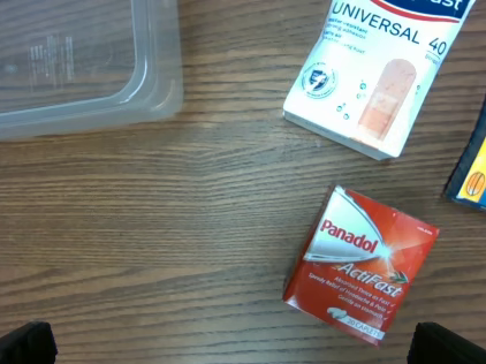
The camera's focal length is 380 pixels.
### Is a leftward sweep from the image centre the one that risks meeting the box seen at (370, 243)?
no

### Which way should the camera pan to bring the box seen at (370, 243) to the centre of the view, right or left?
right

### Suppose another picture is butted against this photo's left edge. Is the container seen at (31, 68) nearer that shared border than the opposite edge?
yes

